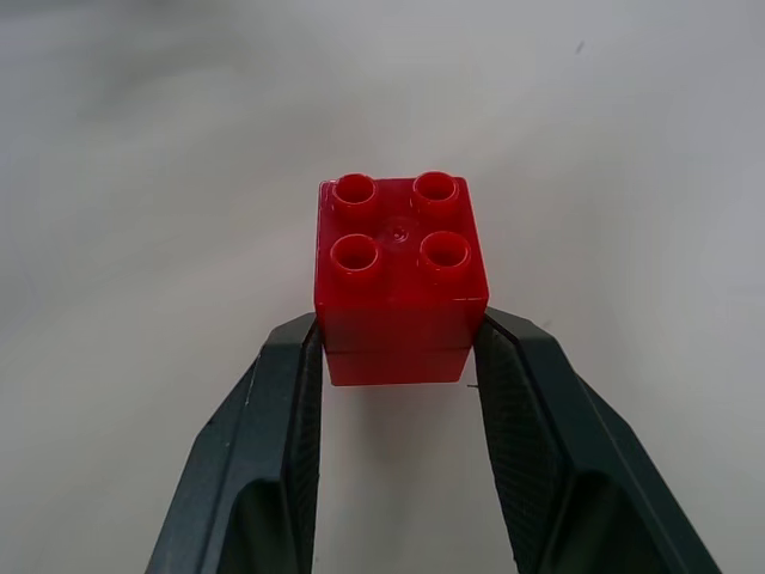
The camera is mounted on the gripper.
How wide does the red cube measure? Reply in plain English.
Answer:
The red cube is roughly 31mm across.
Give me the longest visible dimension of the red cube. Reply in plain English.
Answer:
Based on the photo, the length of the red cube is estimated at 44mm.
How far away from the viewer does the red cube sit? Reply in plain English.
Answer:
The photo places the red cube at a depth of 85mm.
